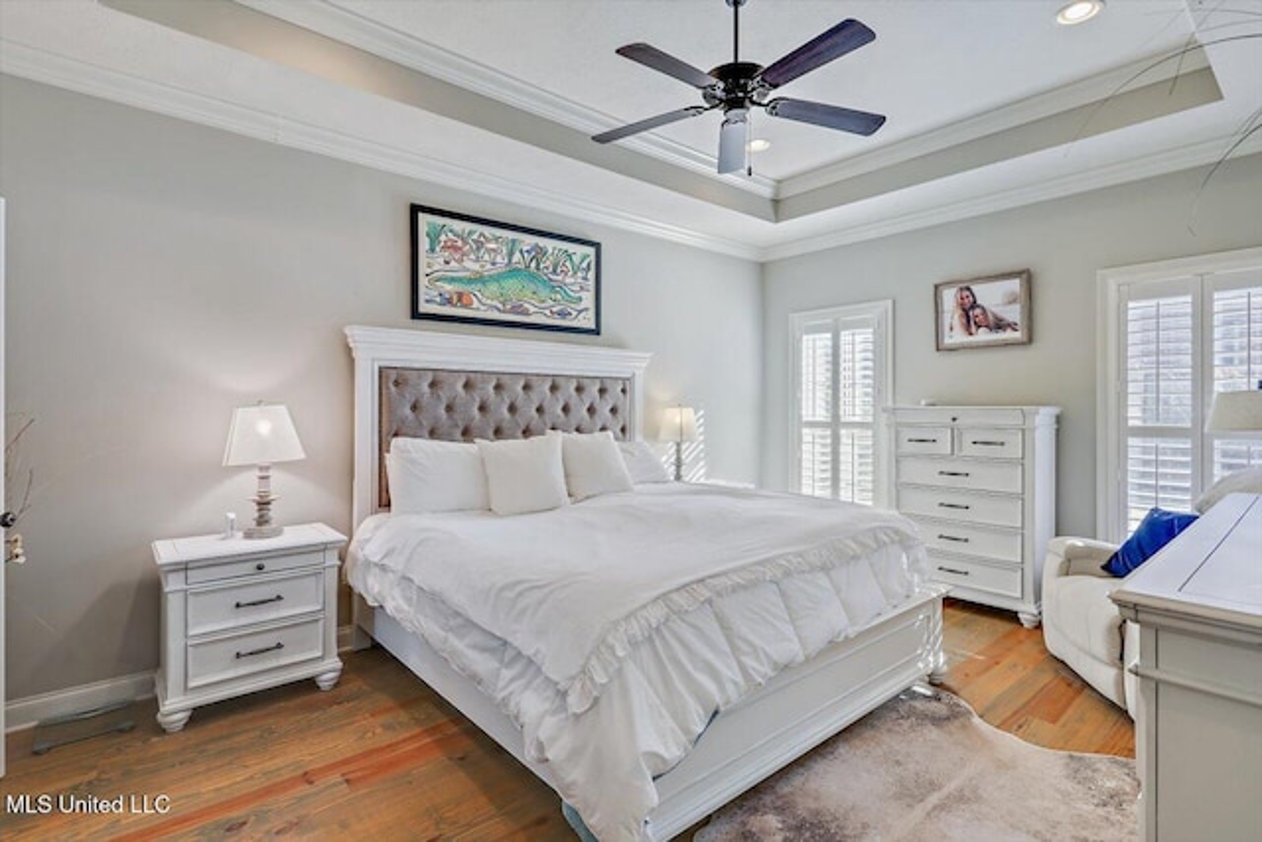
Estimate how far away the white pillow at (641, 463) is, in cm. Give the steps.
Edge pixels: (618, 442), (670, 481)
Real size: about 43.4 cm
Apparent size = sqrt((670 - 618)^2 + (481 - 442)^2) = 65 px
Focal length: about 630 px
Depth = focal length * real size / apparent size = 630 * 43.4 / 65 = 420.6 cm
